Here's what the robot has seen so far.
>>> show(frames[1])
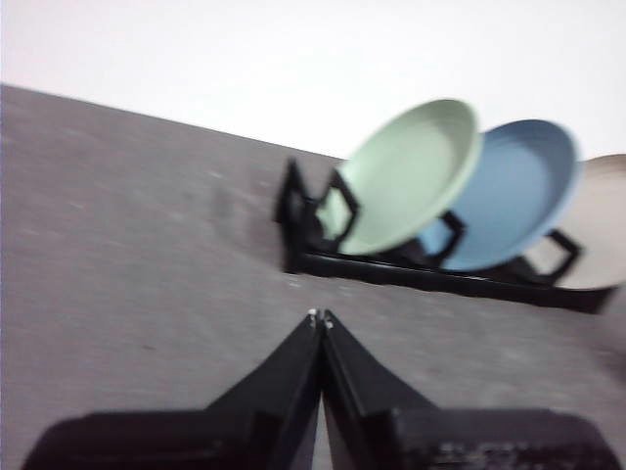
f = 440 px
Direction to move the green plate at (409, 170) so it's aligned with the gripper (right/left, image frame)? Left.
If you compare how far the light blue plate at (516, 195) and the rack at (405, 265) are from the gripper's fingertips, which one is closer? The rack.
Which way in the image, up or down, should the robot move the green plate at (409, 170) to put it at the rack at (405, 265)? Down.
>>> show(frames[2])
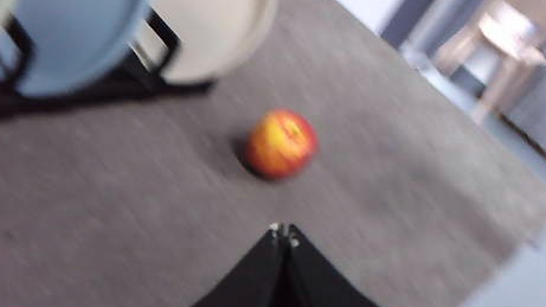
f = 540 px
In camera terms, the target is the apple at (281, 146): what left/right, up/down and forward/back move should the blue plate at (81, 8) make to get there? Right 18 cm; down 13 cm; forward 6 cm.
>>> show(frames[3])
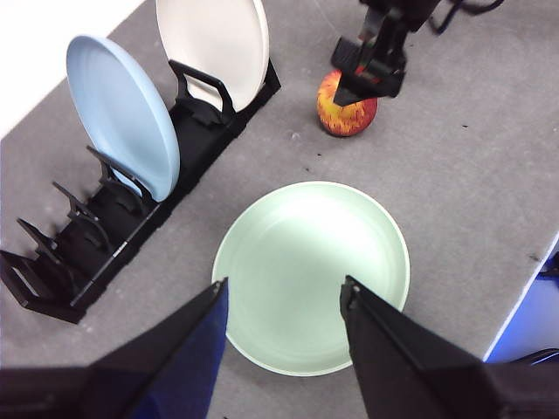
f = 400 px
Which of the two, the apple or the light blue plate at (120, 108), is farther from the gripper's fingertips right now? The light blue plate.
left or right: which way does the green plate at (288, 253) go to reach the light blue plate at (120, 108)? Left.
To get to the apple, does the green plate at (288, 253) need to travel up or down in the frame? Up.
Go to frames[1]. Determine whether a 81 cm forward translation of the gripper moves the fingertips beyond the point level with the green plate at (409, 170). Yes.
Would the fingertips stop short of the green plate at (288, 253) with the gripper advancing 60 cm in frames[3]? No.
